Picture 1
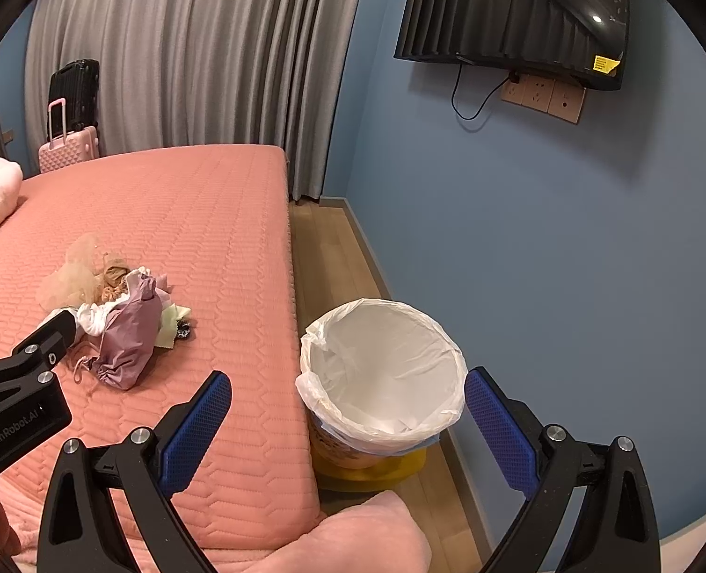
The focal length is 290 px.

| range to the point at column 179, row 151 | 102.2 cm. |
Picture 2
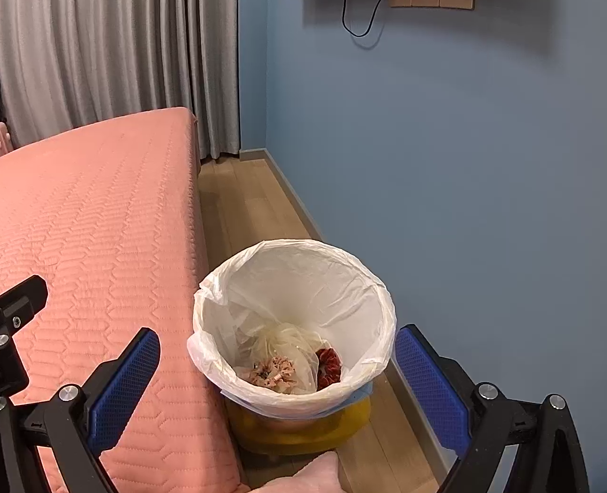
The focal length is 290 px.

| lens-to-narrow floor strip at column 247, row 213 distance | 139.4 cm. |
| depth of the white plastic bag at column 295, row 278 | 46.7 cm. |
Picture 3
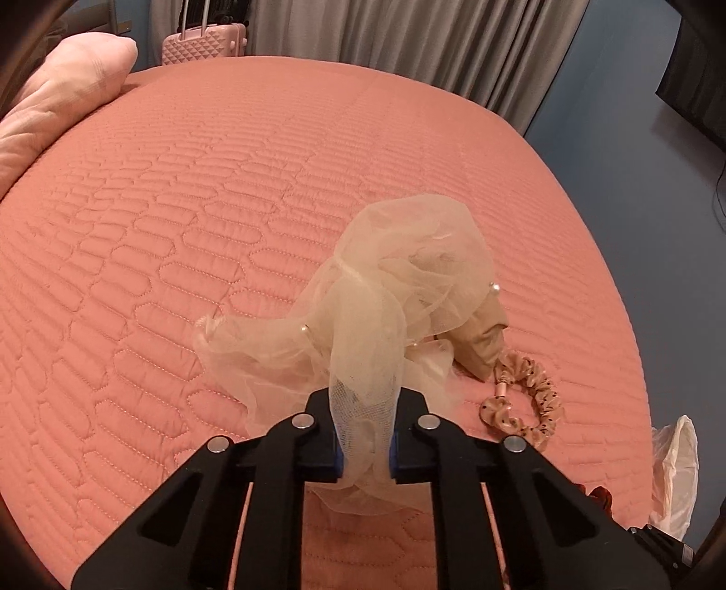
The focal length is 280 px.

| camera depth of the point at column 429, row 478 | 6.5 cm. |
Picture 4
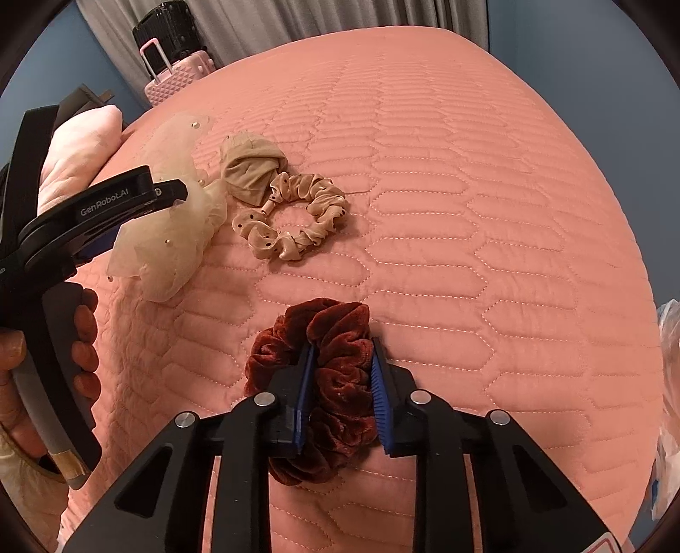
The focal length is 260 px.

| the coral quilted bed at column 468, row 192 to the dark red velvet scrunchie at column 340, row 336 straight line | 12.3 cm. |
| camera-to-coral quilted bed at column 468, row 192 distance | 15.0 cm. |
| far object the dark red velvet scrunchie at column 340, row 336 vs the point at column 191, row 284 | The point at column 191, row 284. |
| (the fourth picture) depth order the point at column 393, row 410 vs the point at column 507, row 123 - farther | The point at column 507, row 123. |
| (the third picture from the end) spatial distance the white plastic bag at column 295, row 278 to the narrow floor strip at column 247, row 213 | 98.5 cm. |
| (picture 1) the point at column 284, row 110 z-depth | 143.0 cm. |
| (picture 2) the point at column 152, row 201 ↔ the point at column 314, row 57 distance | 79.5 cm. |
